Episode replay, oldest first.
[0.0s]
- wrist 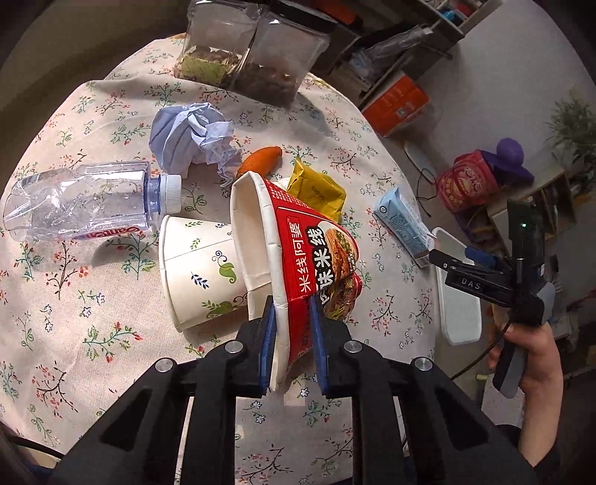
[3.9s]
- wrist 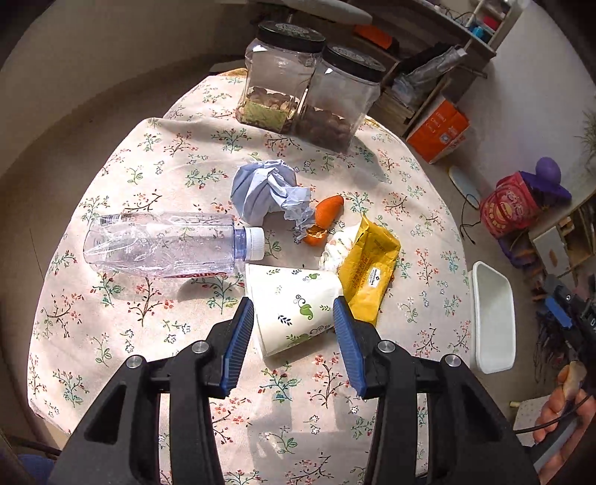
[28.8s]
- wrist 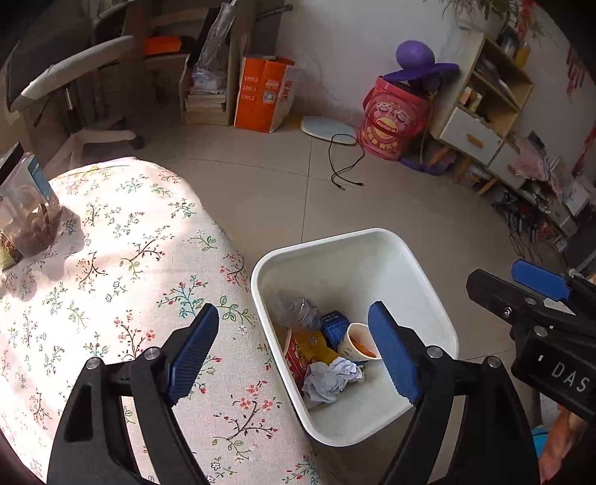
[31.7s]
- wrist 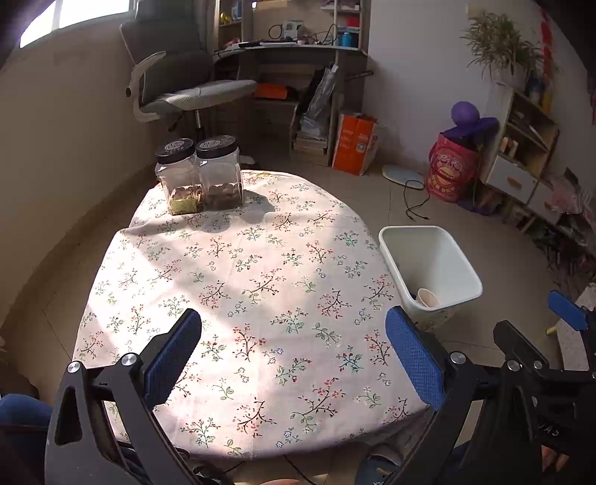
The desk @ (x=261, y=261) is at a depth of 424 mm.
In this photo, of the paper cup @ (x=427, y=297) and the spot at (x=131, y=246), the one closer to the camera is the spot at (x=131, y=246).
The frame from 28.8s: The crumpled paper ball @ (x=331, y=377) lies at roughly 303 mm from the camera.
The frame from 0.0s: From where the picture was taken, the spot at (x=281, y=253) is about 104 mm away.
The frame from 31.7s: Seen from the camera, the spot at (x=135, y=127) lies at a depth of 917 mm.
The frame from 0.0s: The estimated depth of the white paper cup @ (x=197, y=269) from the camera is 135 mm.
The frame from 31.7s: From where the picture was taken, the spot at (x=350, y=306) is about 360 mm away.
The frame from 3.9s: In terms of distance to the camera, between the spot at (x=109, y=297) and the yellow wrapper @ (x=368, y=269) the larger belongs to the yellow wrapper @ (x=368, y=269).
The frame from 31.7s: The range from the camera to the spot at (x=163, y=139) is 1083 mm.
